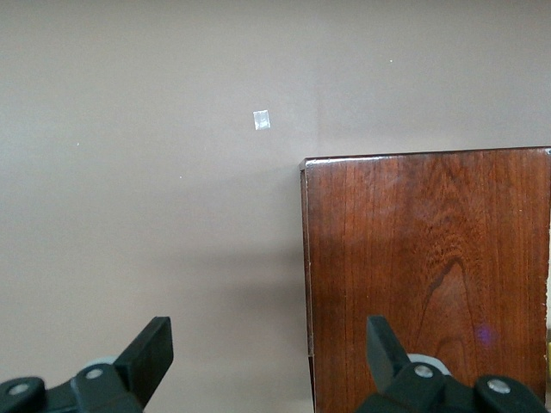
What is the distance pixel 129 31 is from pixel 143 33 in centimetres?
2.3

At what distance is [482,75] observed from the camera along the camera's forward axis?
52.8 centimetres

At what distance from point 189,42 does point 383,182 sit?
397 millimetres

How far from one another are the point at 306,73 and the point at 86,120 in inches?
14.68

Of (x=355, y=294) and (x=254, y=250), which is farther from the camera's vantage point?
(x=254, y=250)

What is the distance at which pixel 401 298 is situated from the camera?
35.7cm

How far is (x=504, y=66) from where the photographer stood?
52.6 centimetres

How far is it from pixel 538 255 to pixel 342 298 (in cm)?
21.2

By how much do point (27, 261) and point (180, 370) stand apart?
331mm

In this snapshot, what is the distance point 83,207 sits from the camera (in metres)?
0.569

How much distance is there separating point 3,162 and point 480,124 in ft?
2.622

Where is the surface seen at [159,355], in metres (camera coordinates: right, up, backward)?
(-0.050, -0.062, -0.140)

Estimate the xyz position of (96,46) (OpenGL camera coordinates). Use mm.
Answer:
(-296, 267, -539)

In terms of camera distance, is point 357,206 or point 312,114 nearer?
point 357,206

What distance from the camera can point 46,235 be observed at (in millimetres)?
576

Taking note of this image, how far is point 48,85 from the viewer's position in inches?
21.57

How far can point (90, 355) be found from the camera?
0.597 meters

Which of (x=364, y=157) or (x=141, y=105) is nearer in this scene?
(x=364, y=157)

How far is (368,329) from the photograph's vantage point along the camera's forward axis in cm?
14.4

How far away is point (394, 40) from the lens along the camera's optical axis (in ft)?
1.727

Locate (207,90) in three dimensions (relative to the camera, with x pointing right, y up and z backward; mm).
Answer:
(-114, 195, -542)
